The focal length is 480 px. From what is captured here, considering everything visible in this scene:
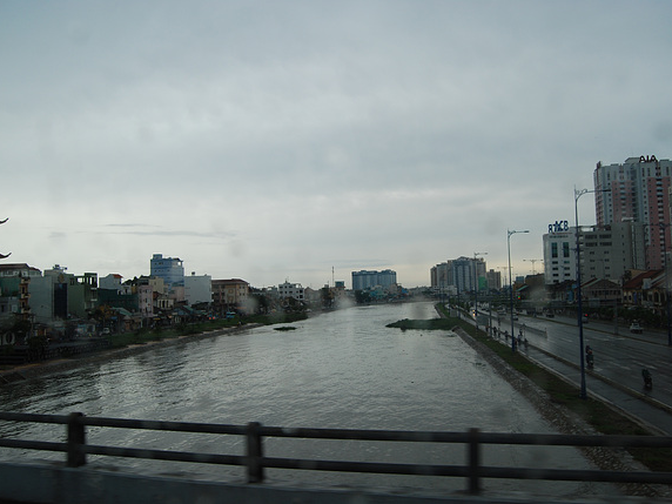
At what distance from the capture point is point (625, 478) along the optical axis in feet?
11.3

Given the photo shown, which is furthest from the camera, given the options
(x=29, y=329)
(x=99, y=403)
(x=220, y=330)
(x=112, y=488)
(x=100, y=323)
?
(x=220, y=330)

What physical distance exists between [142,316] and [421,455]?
5873 cm

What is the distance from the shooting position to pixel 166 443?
53.9 feet

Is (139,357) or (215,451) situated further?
(139,357)

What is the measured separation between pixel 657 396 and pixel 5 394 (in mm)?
32765

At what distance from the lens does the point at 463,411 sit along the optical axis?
19181 mm

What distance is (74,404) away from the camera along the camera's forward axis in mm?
24588

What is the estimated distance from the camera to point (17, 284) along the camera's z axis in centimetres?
4747

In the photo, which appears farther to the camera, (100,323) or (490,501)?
(100,323)

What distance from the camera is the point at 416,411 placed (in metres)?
19.3

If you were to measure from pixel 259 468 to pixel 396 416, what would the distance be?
15.7 meters

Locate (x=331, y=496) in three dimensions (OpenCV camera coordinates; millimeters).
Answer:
(-29, 1879, 3705)

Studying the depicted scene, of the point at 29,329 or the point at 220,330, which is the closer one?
the point at 29,329

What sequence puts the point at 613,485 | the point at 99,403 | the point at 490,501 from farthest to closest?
1. the point at 99,403
2. the point at 613,485
3. the point at 490,501

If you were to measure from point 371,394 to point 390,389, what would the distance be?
1.44 metres

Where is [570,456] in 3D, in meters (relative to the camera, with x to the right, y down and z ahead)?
(6.39, 5.57, 12.94)

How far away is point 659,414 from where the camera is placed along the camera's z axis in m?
14.6

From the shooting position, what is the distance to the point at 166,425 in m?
4.30

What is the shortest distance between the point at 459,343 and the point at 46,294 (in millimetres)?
41620

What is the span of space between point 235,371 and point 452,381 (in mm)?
14661

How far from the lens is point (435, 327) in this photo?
64251mm

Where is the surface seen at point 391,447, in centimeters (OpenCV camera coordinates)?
(174, 605, 1488)
